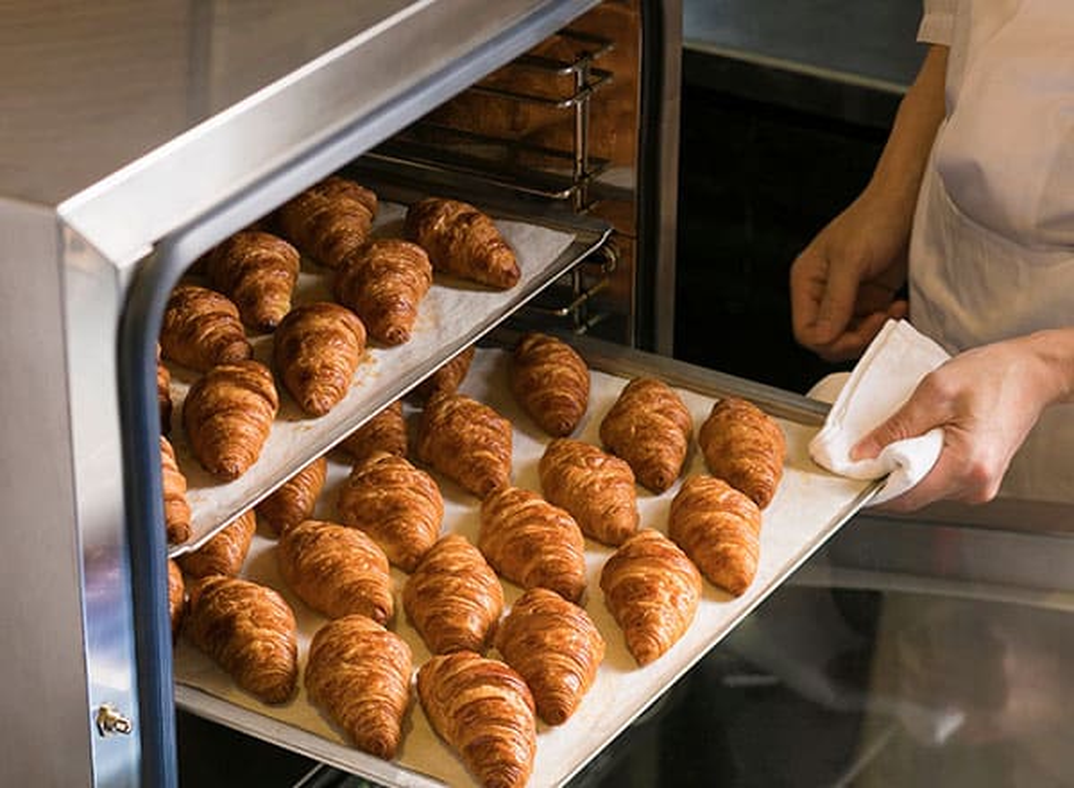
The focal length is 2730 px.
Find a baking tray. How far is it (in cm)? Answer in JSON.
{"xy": [376, 368], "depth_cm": 218.5}
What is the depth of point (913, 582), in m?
2.209
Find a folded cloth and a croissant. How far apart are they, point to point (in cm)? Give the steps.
Folded cloth: pixel (876, 407), depth ≈ 224.9 cm
Croissant: pixel (362, 681), depth ≈ 193.4 cm
Gap in the image plane ≈ 44.6 cm
Depth gap = 224.9 − 193.4 = 31.5 cm
Distance = √(gap in the image plane² + depth gap²) = √(44.6² + 31.5²) = 54.6 cm
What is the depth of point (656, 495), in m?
2.261
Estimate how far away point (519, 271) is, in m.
2.310
